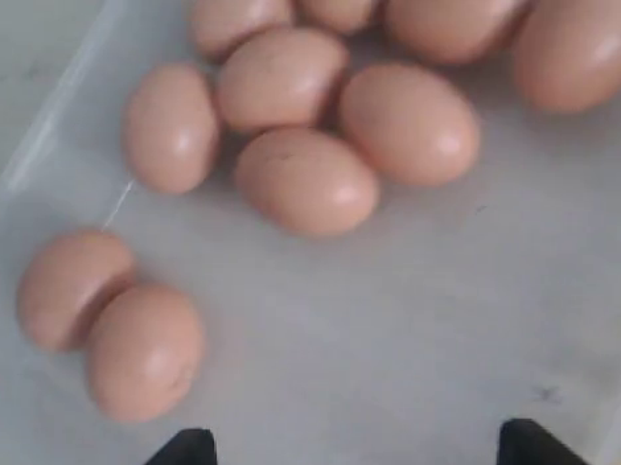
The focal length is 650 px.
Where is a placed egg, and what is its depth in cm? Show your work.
Location: (299, 175)
Endpoints: (279, 224), (336, 138)
Size in pixels = sqrt((336 - 279)^2 + (224 - 138)^2) = 103 px
True size: about 4.1 cm
Distance = focal length * true size / size in pixels = 650 * 4.1 / 103 = 25.9 cm
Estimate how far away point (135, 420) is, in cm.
25.0
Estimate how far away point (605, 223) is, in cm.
25.8
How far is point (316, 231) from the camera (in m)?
0.246
